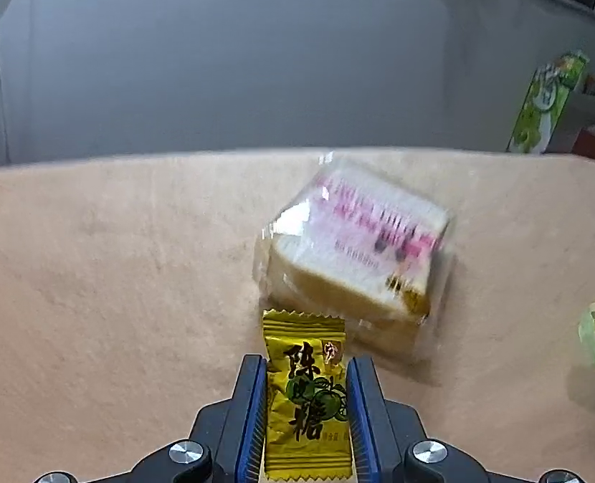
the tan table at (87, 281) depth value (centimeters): 22.0
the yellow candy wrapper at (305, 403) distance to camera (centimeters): 11.2
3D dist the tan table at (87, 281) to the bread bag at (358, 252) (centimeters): 14.5
